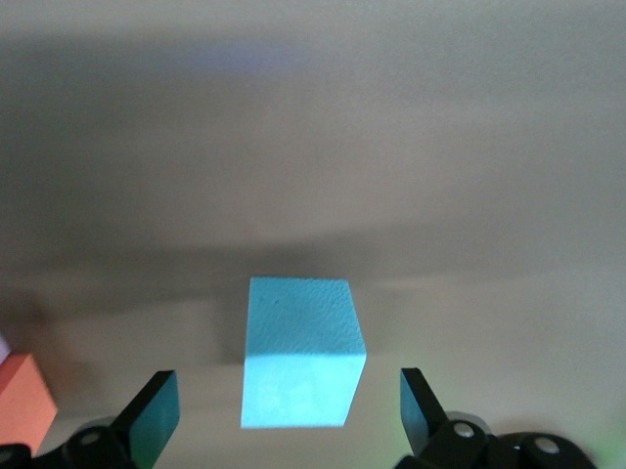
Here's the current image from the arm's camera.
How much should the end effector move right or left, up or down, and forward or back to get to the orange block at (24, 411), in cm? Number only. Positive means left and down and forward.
16.9, 5.8, 6.5
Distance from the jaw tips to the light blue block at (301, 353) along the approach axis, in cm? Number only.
1.3
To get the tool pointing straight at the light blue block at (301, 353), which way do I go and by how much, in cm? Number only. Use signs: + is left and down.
-0.5, -0.4
